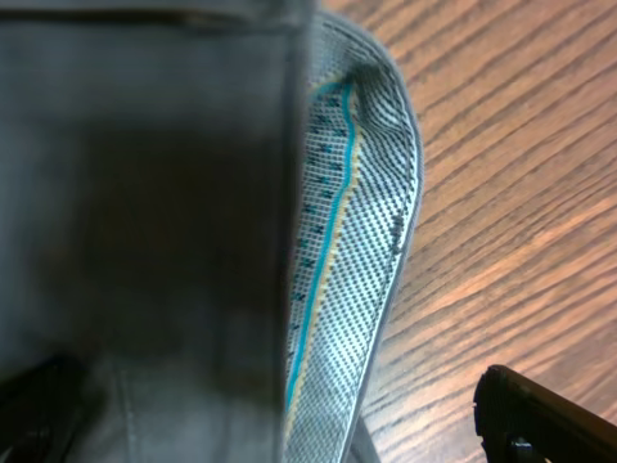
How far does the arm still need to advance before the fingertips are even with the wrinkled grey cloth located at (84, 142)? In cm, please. 6.9 cm
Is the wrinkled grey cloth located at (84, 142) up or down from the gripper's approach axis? up
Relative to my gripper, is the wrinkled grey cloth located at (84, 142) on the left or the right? left
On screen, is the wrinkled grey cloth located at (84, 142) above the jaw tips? yes
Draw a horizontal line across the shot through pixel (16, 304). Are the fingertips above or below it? below
